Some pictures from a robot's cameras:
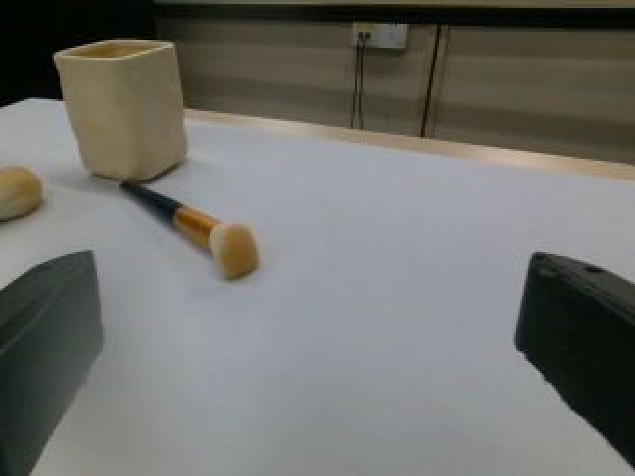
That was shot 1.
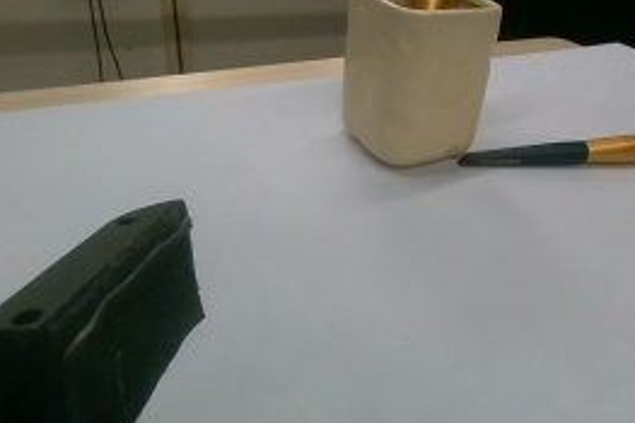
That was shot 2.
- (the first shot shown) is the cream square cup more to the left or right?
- Left.
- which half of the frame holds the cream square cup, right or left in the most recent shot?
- Right.
